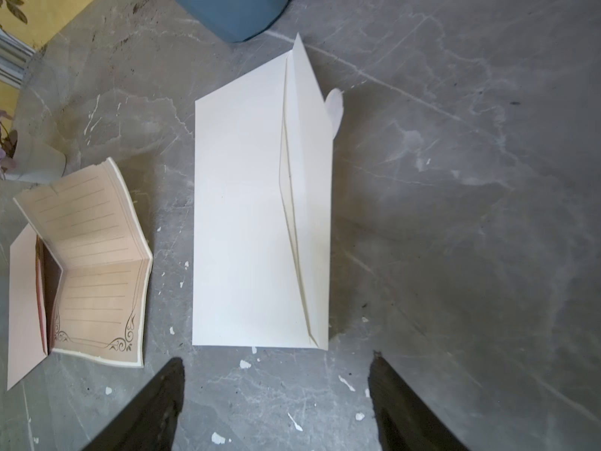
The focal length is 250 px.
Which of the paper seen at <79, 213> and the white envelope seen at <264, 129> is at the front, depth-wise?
The white envelope, it seems.

